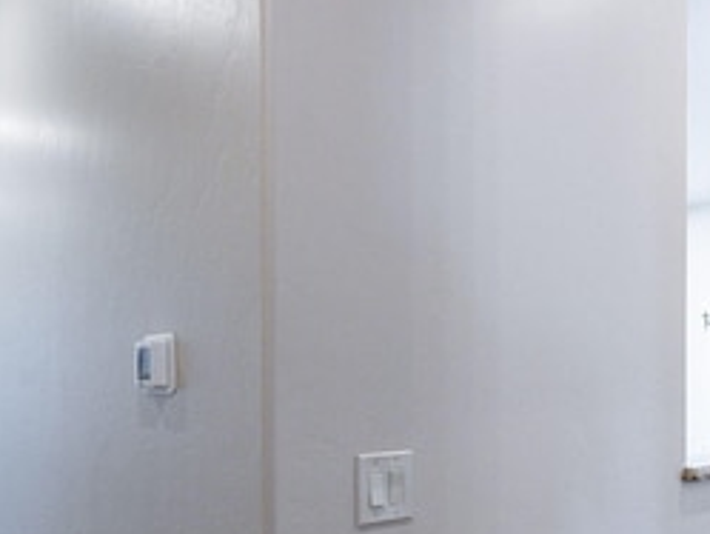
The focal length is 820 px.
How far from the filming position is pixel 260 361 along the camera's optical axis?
1.30 meters

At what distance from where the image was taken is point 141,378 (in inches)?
66.0

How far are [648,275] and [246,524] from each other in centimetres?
118

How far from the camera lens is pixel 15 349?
8.05 ft

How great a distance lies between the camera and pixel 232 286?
1.40 meters

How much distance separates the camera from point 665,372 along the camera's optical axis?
6.51ft

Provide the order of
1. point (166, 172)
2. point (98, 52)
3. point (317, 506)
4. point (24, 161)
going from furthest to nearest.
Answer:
point (24, 161) → point (98, 52) → point (166, 172) → point (317, 506)

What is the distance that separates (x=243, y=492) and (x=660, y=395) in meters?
1.12

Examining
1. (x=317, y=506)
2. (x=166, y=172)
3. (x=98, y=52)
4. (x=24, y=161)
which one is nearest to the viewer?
(x=317, y=506)

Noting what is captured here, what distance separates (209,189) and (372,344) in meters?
0.40

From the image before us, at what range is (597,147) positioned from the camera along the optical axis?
1.87 metres

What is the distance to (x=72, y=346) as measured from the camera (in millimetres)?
2073

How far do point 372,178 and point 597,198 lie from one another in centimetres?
67

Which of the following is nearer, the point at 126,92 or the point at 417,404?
the point at 417,404

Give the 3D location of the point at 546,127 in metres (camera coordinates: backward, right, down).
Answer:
(-1.76, 0.41, -0.29)

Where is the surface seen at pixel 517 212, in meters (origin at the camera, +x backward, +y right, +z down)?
(-1.68, 0.34, -0.10)

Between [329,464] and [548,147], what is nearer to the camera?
[329,464]

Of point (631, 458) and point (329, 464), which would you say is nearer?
point (329, 464)

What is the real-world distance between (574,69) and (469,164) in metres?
0.43

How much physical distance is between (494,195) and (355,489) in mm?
652

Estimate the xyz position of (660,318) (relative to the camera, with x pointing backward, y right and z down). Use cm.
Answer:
(-199, 76, 13)

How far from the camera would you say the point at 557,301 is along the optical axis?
1.74 m

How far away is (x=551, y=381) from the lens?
5.59ft
